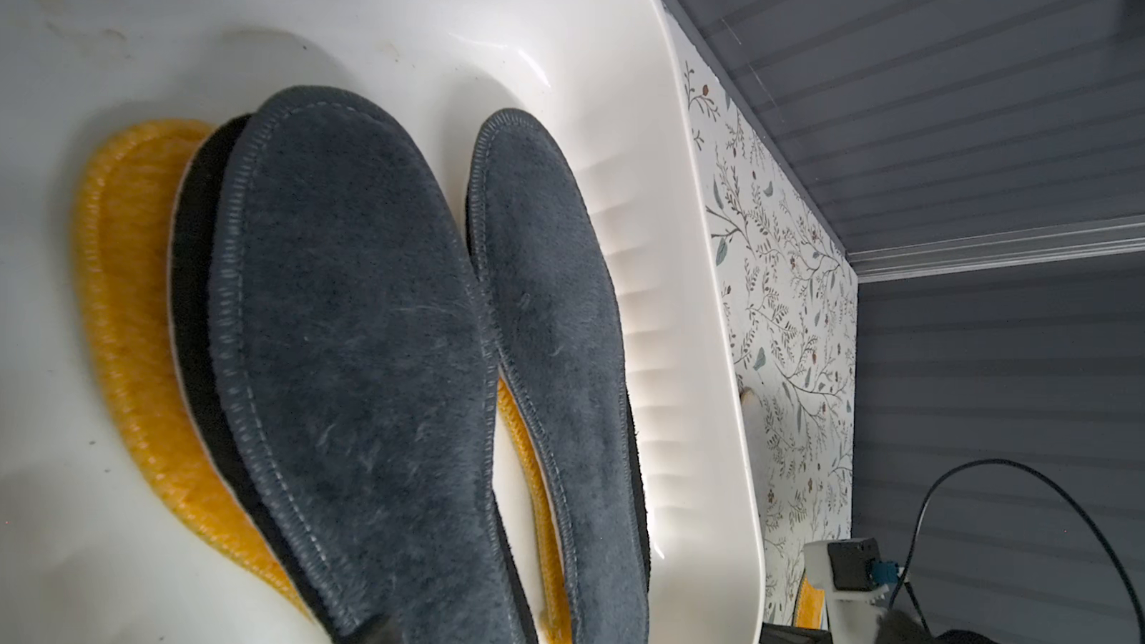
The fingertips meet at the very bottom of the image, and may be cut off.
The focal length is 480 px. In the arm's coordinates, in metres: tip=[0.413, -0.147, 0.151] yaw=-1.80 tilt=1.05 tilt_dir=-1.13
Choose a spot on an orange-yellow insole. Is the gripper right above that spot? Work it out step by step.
Orange-yellow insole: pixel (122, 217)
Going straight down, the gripper lands at: (393, 557)
Gap right in the picture ≈ -0.063 m
Gap up in the picture ≈ 0.089 m
Picture right, in the arm's axes = (cos(yaw), sin(yaw)) = (cos(-1.80), sin(-1.80)) = (-0.227, -0.974)
Picture up, in the arm's axes = (-sin(yaw), cos(yaw)) = (0.974, -0.227)
Move = gap right × picture right + gap up × picture up = -0.063 × (-0.227, -0.974) + 0.089 × (0.974, -0.227) = (0.101, 0.041) m
Goal = tip + move = (0.413, -0.147) + (0.101, 0.041) = (0.514, -0.106) m
Length of the move = √(0.101² + 0.041²) = 0.109 m
Lined up (within 0.02 m)? 0.109 ≥ 0.02, so no
